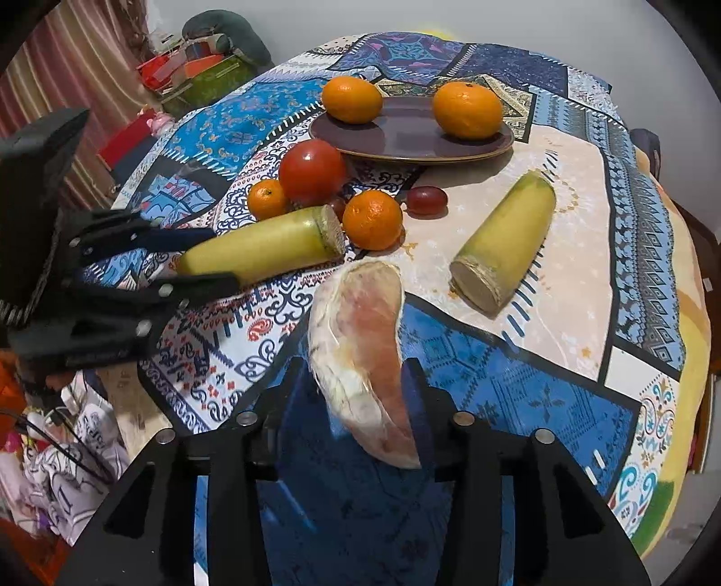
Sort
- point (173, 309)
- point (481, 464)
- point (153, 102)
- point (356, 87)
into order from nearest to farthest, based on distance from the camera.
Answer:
point (481, 464), point (173, 309), point (356, 87), point (153, 102)

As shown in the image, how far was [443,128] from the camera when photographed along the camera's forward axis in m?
0.212

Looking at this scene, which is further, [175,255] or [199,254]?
[175,255]

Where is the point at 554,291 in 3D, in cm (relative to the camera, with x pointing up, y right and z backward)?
(0.4, 12.4, -13.8)

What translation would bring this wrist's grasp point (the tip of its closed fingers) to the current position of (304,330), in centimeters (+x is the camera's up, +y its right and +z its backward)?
(2.0, -2.6, -1.7)

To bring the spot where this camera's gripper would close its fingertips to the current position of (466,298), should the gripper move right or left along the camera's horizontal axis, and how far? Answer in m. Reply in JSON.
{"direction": "right", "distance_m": 0.063}

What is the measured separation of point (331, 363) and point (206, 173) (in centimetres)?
27.4

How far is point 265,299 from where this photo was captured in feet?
0.537

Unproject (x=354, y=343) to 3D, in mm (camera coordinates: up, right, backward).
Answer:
(-18, 1, -111)

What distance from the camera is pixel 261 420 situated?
0.249 feet

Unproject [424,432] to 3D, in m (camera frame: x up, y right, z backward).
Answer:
(-0.040, 0.022, -0.075)

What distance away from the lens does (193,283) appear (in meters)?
0.136

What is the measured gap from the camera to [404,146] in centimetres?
21.6

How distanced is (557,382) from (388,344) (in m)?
0.098

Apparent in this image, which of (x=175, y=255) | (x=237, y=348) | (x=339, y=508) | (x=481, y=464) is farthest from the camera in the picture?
(x=175, y=255)

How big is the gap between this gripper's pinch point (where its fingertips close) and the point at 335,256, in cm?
7.2

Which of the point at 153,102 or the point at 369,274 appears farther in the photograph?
the point at 153,102

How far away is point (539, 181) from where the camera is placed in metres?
0.146

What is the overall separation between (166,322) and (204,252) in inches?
2.24

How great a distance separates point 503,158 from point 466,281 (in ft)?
0.470

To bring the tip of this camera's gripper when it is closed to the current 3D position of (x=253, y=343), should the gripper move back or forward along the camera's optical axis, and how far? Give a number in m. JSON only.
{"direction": "forward", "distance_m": 0.020}

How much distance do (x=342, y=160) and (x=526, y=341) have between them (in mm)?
163

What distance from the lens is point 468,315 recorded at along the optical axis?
0.143 metres

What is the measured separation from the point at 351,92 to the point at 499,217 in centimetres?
19.1

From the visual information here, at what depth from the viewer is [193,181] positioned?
250mm

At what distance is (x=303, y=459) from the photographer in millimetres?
111

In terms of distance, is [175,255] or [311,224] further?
[175,255]
